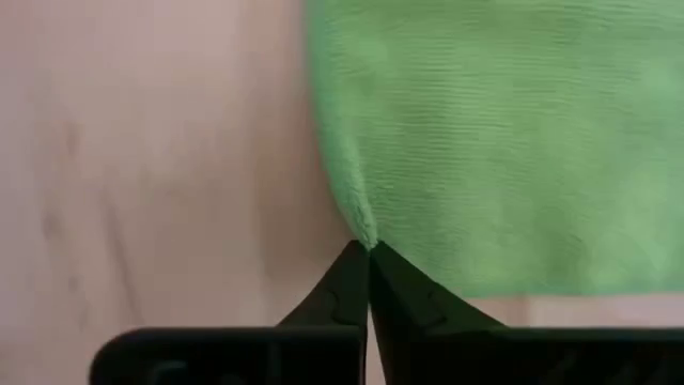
Input: Estimate the true distance between the surface at column 76, row 292 and the surface at column 169, row 209. Answer in m. Round it.
Output: 0.04 metres
Input: Depth of the surface at column 473, row 134 from the viewer?
A. 0.10 metres
B. 0.24 metres
C. 0.15 metres
Output: A
Input: Say the depth of the surface at column 308, row 52.
A. 0.01 metres
B. 0.09 metres
C. 0.04 metres
D. 0.02 metres
Output: B
Input: Work out how far the surface at column 467, row 251 is from the camera's viewpoint.
A. 0.11 metres
B. 0.18 metres
C. 0.31 metres
D. 0.06 metres
Output: A
Input: What's the distance from my viewpoint to the surface at column 76, row 292?
A. 0.22 metres
B. 0.05 metres
C. 0.10 metres
D. 0.02 metres
Output: C
Input: What is the depth value of the surface at column 169, row 209?
A. 0.17 metres
B. 0.06 metres
C. 0.10 metres
D. 0.03 metres
Output: C
Input: How far away from the viewer does the surface at column 238, row 242 sit?
A. 0.16 metres
B. 0.10 metres
C. 0.25 metres
Output: B
Input: Need depth of the surface at column 410, row 256 from the camera.
A. 0.05 metres
B. 0.07 metres
C. 0.11 metres
D. 0.16 metres
Output: C
